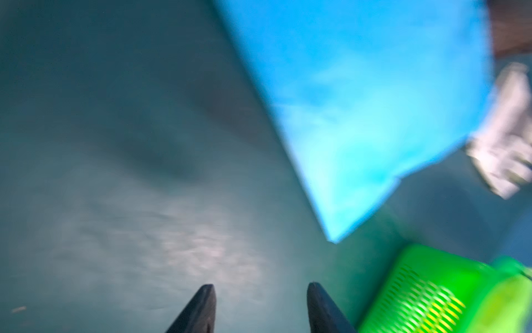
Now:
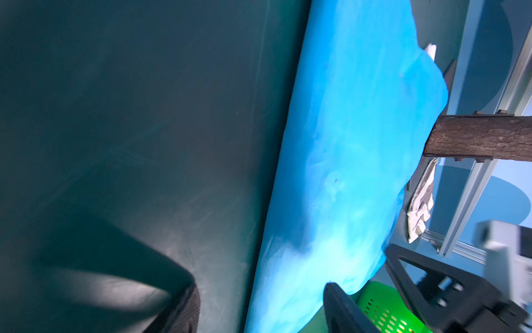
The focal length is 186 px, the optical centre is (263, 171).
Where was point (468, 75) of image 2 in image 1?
out of view
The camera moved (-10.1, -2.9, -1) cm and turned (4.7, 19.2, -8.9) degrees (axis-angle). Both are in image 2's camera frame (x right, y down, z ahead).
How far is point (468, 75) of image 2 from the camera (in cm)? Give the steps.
Same point in image 1: out of view, so can't triangulate
Estimated depth ≈ 33.7 cm
